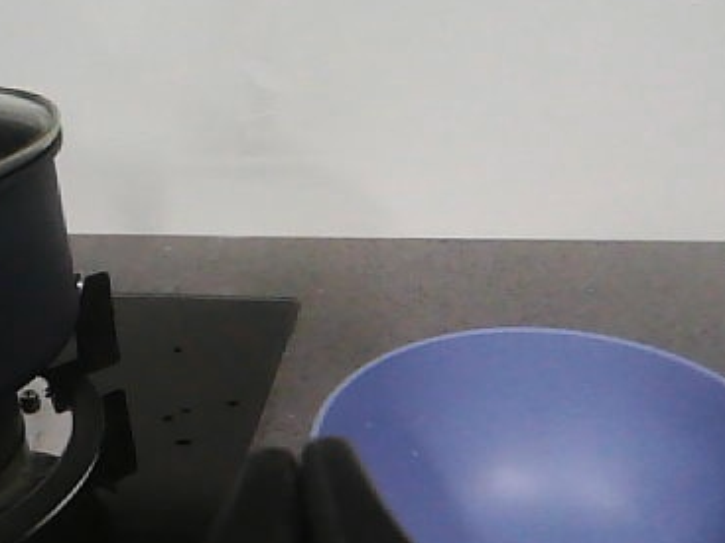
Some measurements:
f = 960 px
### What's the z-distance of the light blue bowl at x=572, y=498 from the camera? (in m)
0.371m

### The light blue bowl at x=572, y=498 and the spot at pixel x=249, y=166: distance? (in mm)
343mm

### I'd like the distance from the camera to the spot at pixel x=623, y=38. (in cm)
59.2cm

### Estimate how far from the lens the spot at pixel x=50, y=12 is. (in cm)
59.4cm

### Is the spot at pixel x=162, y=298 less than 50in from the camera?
Yes

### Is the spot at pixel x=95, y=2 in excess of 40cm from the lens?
Yes

